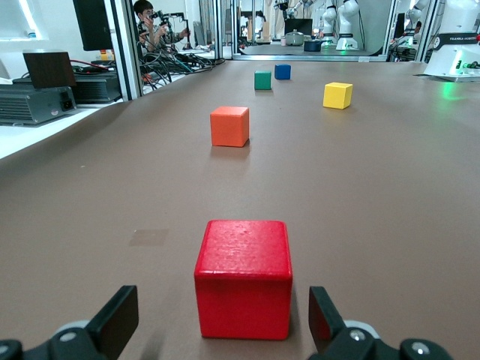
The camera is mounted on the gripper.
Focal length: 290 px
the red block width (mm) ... 48
